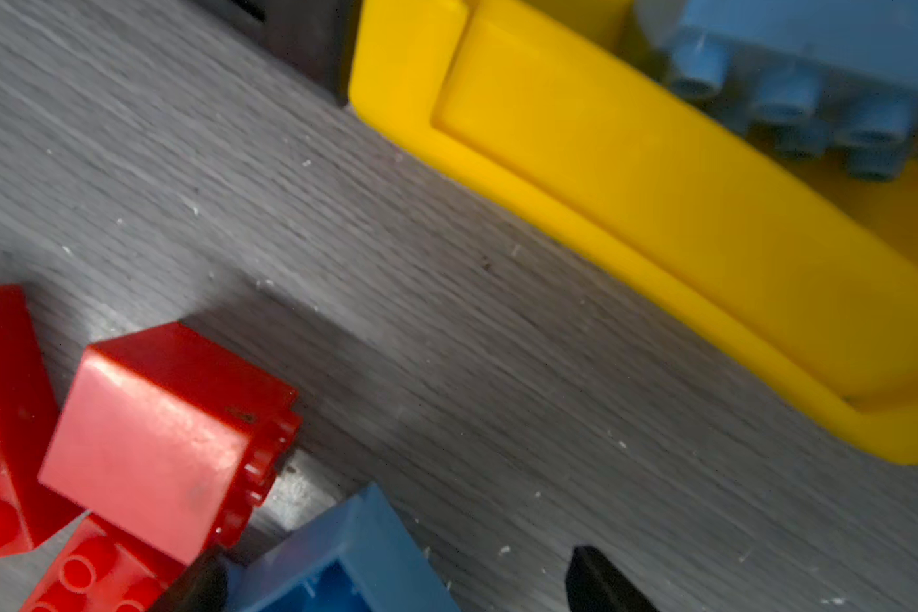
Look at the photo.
I need to line up with the bright yellow plastic bin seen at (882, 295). How far sideways?
A: 66 mm to the right
B: 66 mm to the left
A
Robot: what's my move to the blue studded plastic brick seen at (865, 24) in my own frame, on all axes?
A: 68 mm to the left / 95 mm up / 16 mm forward
B: 68 mm to the left / 95 mm down / 16 mm forward
C: 68 mm to the right / 95 mm up / 16 mm forward
D: 68 mm to the right / 95 mm down / 16 mm forward
C
Going by the picture from the wrist, should the gripper shift up or shift down to point at the bright yellow plastic bin?
A: up
B: down
A
Checking: how far is the bright yellow plastic bin from my camera right now?
A: 62 mm
B: 119 mm
A
